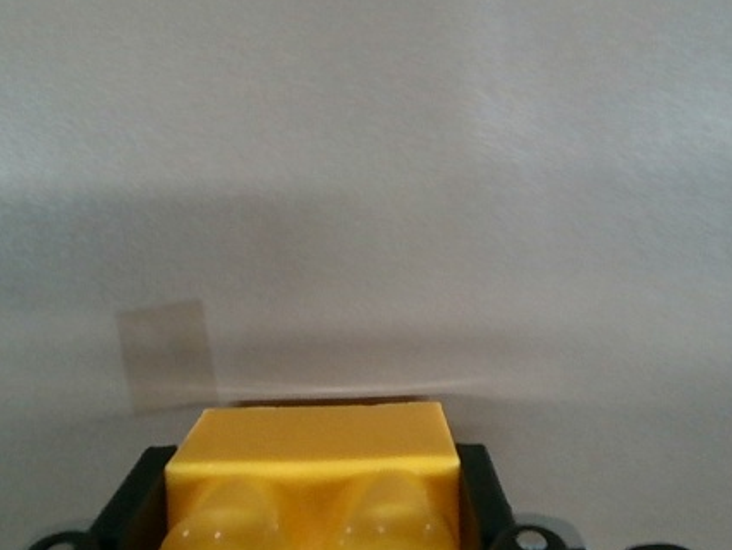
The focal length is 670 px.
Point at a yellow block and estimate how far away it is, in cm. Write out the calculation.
Position in the image: (294, 502)
Edge pixels: (169, 514), (457, 514)
Apparent size = 457 - 169 = 288 px
True size ≈ 6.0 cm
Distance from the camera = focal length * true size / apparent size = 670 * 6.0 / 288 = 14.0 cm
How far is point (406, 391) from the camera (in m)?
0.185
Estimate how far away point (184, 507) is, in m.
0.138
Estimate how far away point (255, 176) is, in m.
0.181
